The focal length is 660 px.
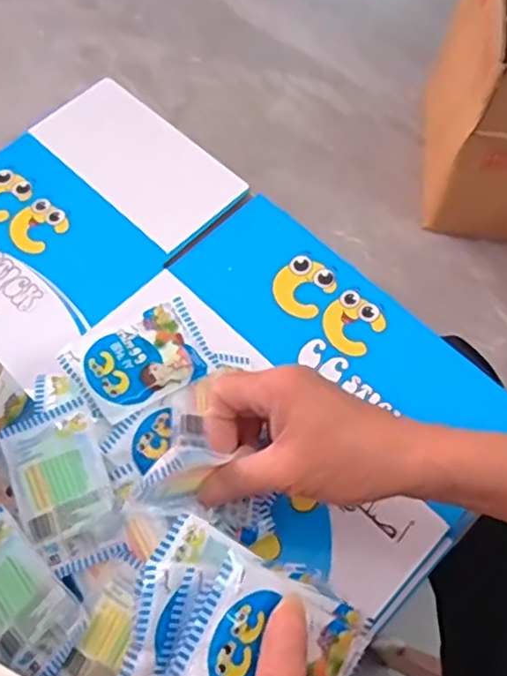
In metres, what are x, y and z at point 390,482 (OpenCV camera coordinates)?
(0.075, 0.079, 0.363)

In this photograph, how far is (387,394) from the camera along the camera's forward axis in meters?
0.505

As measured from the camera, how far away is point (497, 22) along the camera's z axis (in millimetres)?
921

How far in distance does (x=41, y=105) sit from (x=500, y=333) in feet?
3.185

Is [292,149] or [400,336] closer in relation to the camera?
[400,336]

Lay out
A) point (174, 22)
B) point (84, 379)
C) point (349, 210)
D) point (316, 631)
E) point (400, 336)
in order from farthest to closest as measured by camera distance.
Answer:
point (174, 22)
point (349, 210)
point (400, 336)
point (84, 379)
point (316, 631)

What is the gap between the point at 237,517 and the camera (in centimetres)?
43.9

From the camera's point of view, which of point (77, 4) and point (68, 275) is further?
point (77, 4)

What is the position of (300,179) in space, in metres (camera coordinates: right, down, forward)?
(0.089, -0.301, 1.247)

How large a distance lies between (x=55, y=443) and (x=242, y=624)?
180 millimetres

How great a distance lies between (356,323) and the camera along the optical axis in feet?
1.730

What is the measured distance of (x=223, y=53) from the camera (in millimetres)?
1375

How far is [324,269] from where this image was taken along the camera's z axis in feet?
1.788

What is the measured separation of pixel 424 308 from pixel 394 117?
1.289ft

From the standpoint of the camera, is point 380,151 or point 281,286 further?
point 380,151

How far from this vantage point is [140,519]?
16.29 inches

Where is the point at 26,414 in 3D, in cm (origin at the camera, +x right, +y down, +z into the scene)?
(-15.7, 5.2, 45.0)

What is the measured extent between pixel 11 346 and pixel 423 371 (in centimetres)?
32.1

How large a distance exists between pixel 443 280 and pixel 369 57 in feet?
1.818

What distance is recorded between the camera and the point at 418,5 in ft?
4.857

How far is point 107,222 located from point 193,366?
173mm

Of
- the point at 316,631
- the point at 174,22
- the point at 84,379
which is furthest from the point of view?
the point at 174,22

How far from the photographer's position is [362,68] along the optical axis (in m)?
1.393
